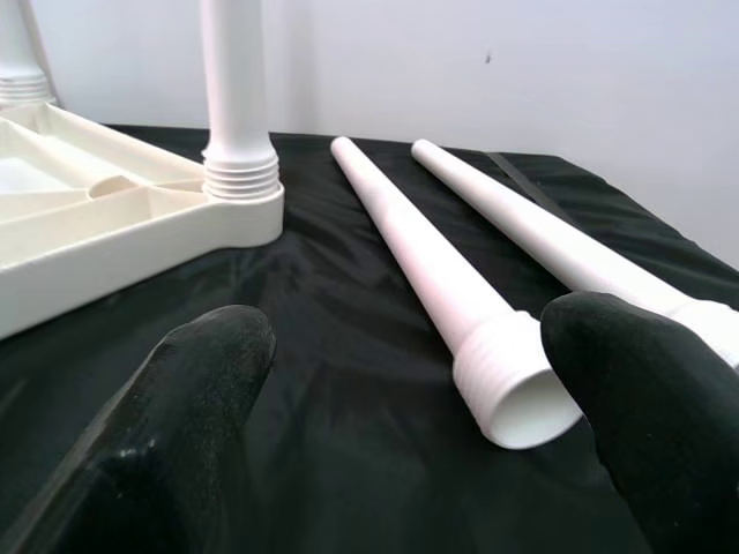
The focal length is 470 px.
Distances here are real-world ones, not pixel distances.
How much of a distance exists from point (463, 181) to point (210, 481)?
37.1cm

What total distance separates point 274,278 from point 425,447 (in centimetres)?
15.0

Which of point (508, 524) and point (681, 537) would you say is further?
point (508, 524)

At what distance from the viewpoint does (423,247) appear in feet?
0.907

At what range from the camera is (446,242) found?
280mm

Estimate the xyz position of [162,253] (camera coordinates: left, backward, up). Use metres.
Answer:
(0.124, -0.279, 0.010)

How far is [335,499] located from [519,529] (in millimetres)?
64

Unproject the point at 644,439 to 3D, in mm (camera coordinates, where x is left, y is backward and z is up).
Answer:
(-41, -69, -25)

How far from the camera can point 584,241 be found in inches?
10.88

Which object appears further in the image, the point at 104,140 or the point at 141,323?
the point at 104,140

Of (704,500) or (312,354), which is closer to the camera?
(704,500)

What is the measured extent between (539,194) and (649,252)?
0.460 ft

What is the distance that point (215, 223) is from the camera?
299 mm

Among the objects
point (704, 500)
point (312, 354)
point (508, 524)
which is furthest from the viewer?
point (312, 354)

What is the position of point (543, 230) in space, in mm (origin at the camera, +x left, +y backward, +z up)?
(-111, -302, 26)

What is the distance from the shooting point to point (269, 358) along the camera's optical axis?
0.326 feet

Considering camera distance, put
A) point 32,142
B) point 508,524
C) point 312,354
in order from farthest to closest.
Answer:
point 32,142 → point 312,354 → point 508,524

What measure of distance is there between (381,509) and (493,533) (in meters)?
0.038

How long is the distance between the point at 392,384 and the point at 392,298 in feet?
0.247

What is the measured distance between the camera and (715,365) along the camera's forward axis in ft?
0.214

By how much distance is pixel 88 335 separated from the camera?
232mm

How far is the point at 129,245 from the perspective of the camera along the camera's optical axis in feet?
0.841

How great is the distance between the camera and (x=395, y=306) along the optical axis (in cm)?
27.7
